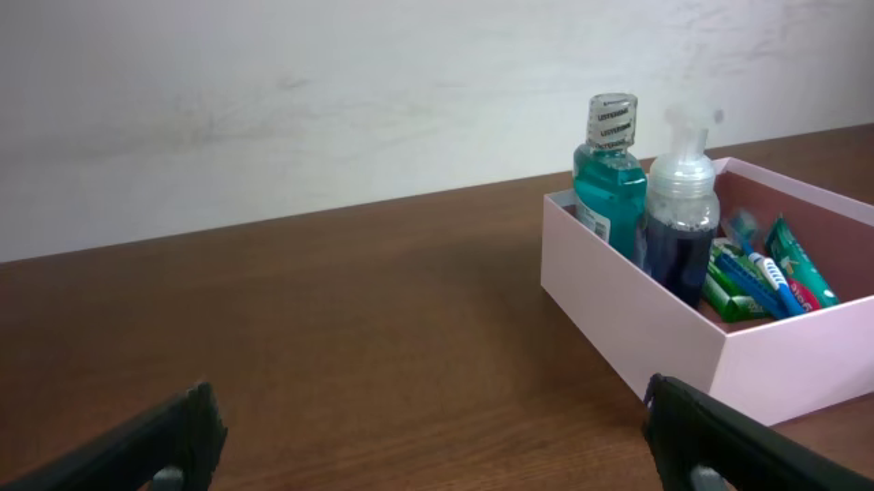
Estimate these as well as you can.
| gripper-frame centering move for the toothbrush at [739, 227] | right by 27.4 centimetres / down by 8.8 centimetres |
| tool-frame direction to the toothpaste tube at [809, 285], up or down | down |
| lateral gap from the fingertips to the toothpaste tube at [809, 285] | right by 27.5 centimetres |
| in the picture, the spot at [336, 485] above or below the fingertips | below |
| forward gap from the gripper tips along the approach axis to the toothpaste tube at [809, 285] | 20.9 centimetres |
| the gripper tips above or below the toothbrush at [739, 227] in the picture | below |
